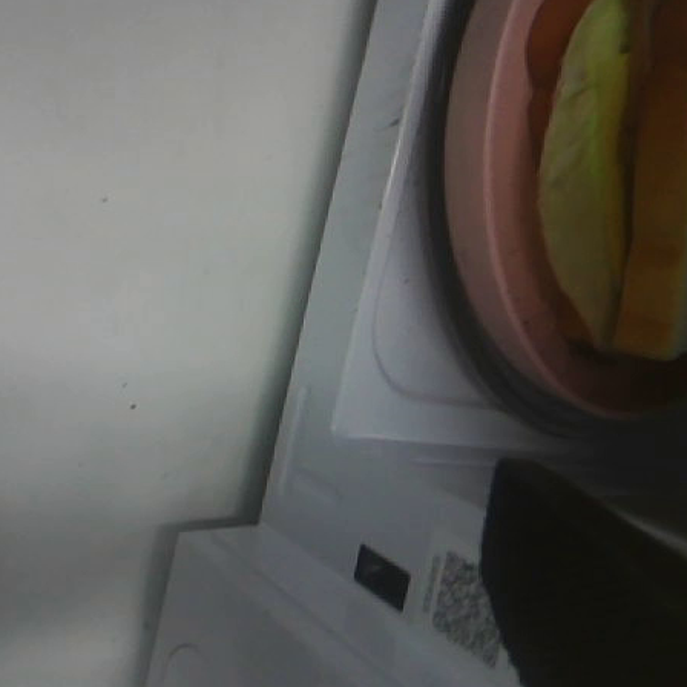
Measured from the fingertips in the gripper frame, the pink plate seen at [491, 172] lies 0.08 m to the right, 0.03 m up and 0.14 m forward.
